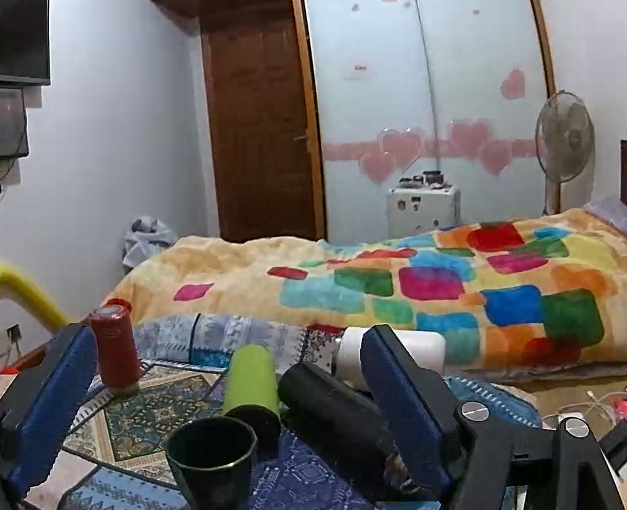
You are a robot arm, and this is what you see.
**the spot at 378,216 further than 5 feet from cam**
Yes.

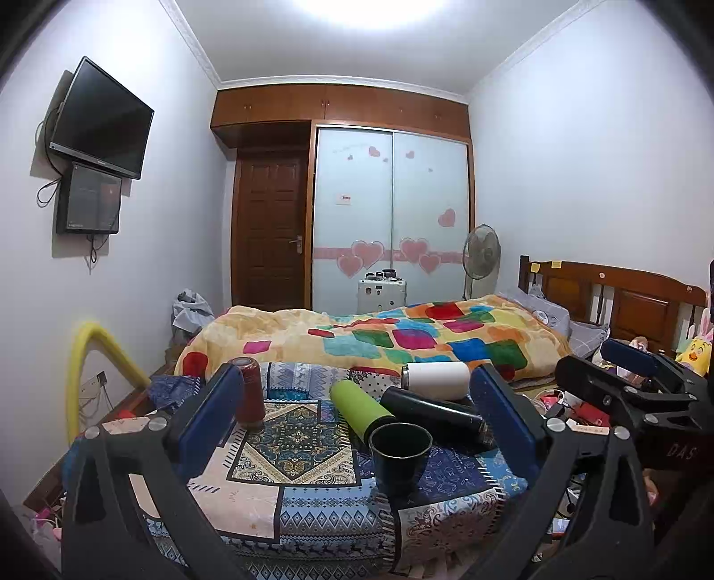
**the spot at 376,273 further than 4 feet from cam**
Yes.

